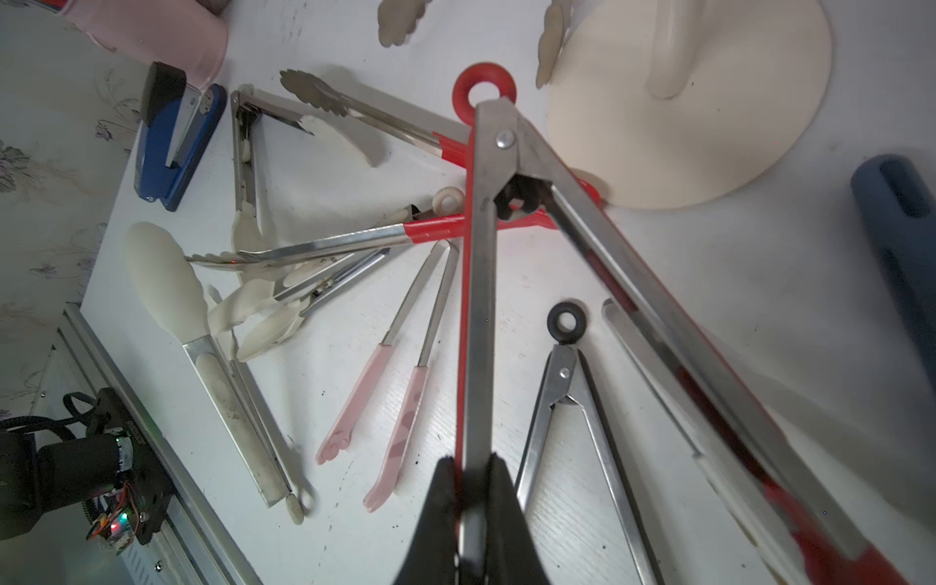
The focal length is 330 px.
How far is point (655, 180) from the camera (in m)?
0.189
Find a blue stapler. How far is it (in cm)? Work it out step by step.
Pixel: (180, 112)
Edge pixels: (142, 198), (188, 86)
Apparent size = sqrt((188 - 142)^2 + (198 - 86)^2) = 121 px
True size: about 13.4 cm
Depth = focal length * true size / apparent size = 330 * 13.4 / 121 = 36.5 cm
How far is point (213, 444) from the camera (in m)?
0.336
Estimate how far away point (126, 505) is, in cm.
36.0
